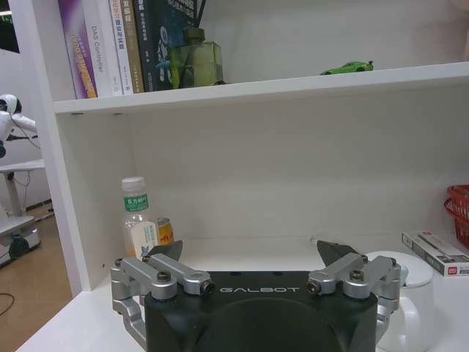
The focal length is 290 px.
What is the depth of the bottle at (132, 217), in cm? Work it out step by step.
Real size: about 4.7 cm
Endpoints: (123, 218), (150, 217)
Size in the image = sqrt((150 - 123)^2 + (218 - 217)^2) = 27 px
Distance from the camera = focal length * real size / size in the image = 290 * 4.7 / 27 = 50.5 cm
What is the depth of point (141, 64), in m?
0.486
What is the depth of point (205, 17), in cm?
63.0
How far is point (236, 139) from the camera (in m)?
0.674
